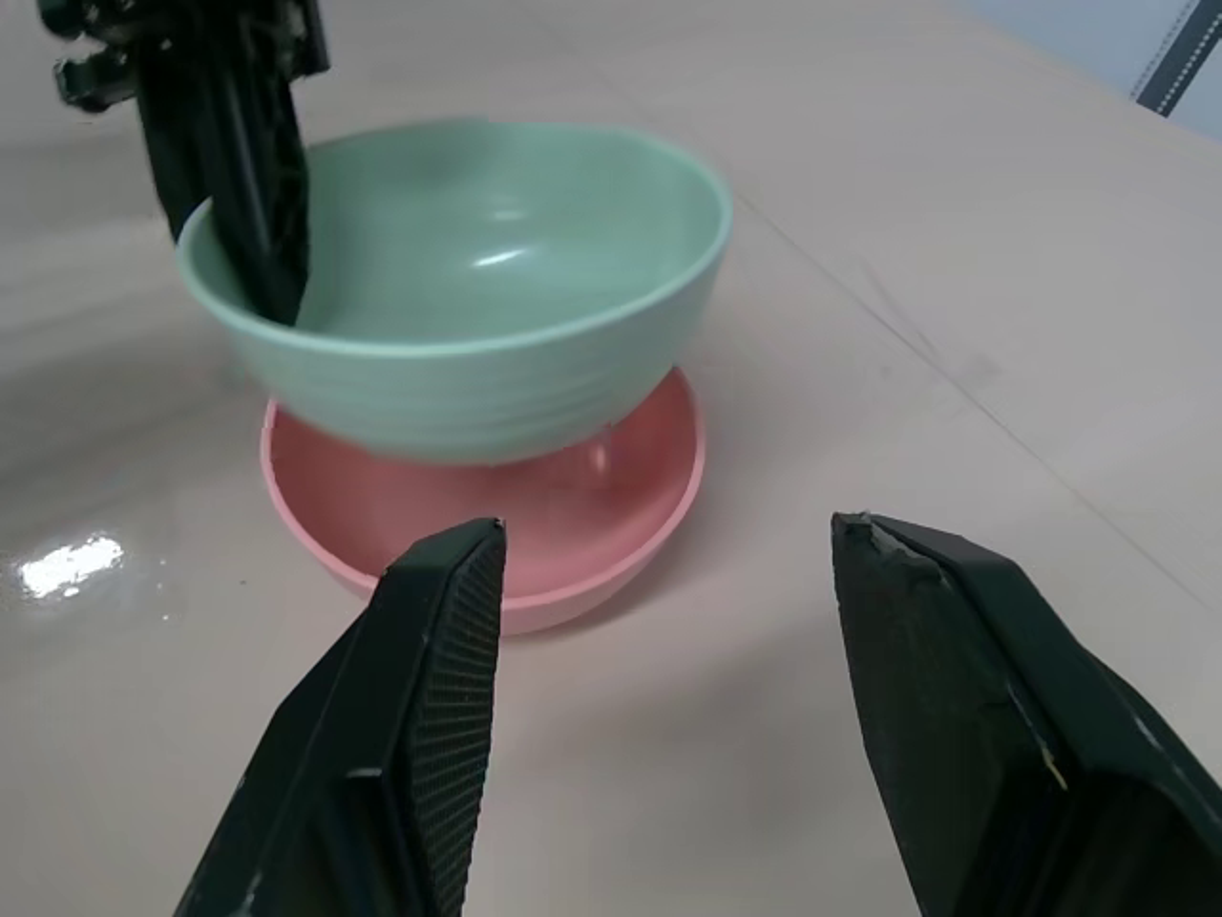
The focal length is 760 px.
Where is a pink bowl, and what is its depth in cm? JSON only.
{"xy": [587, 511], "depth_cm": 26.6}
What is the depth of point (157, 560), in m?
0.263
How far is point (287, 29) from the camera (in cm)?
18.7
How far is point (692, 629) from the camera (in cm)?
25.6
